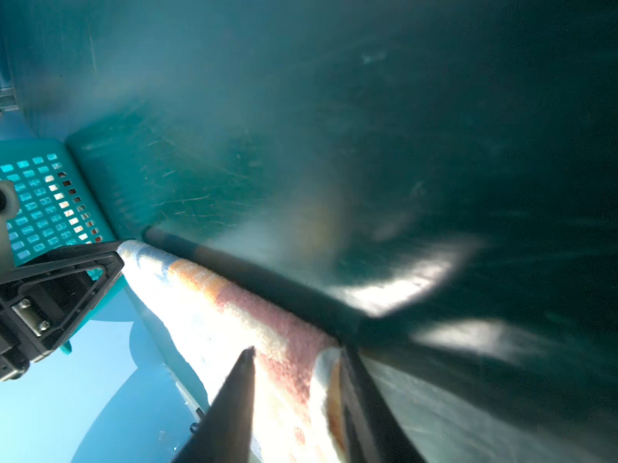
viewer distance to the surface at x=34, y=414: 0.581 m
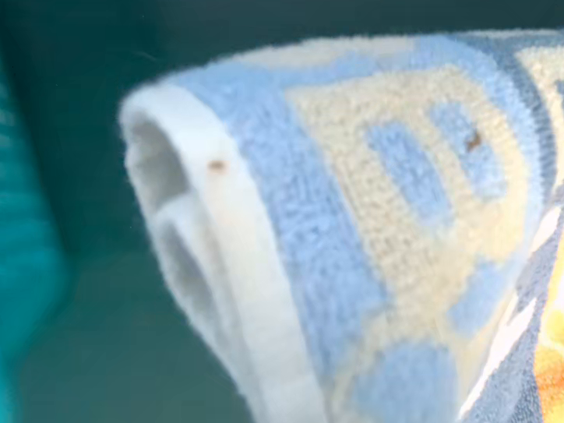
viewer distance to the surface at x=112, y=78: 0.235 m
